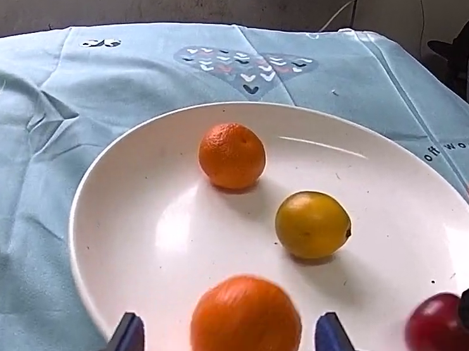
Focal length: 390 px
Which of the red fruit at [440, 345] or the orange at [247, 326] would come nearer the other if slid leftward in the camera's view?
The red fruit
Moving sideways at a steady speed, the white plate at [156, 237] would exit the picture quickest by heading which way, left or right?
Left
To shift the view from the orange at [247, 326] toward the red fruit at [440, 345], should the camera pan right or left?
Right
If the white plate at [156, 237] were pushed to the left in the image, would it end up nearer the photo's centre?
No
